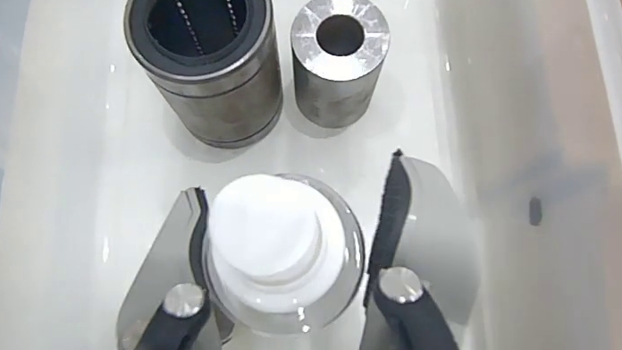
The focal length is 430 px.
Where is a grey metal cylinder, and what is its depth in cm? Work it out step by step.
Position in the image: (341, 39)
Edges: (292, 60), (383, 60)
Size in pixels = 383 - 292 = 91 px
Physical size ~ 3.5 cm
Distance from the camera = focal length * physical size / size in pixels = 430 * 3.5 / 91 = 16.5 cm
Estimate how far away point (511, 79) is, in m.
0.160
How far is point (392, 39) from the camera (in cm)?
22.1
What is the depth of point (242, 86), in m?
0.154
